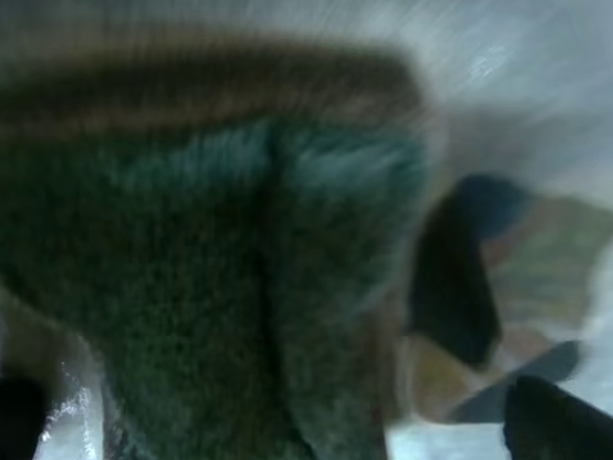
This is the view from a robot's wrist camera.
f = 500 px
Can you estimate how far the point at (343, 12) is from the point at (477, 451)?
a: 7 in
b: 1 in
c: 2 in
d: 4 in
d
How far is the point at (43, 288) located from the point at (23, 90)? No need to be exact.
1 in.
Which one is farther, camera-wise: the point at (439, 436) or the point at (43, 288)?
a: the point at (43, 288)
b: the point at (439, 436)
b
